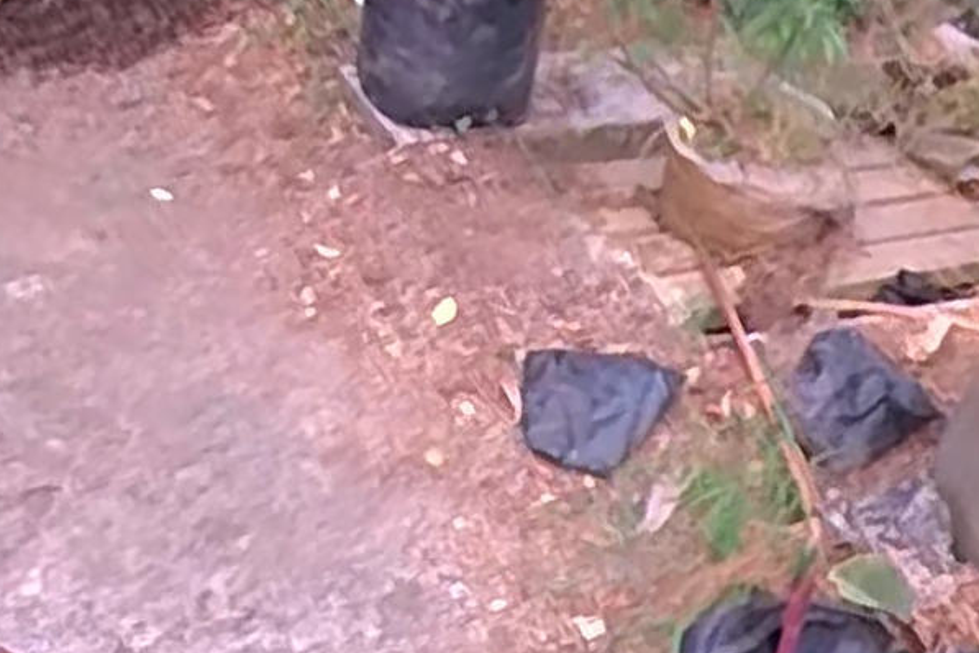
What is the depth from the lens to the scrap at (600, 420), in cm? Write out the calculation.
Opposite edges: (519, 389), (680, 388)
Actual size across the view ≈ 15.4 cm
Apparent size = √((680 − 519)² + (389 − 388)²) = 161 px
Focal length ≈ 1300 px
Distance = focal length × actual size / apparent size = 1300 × 15.4 / 161 = 124.3 cm
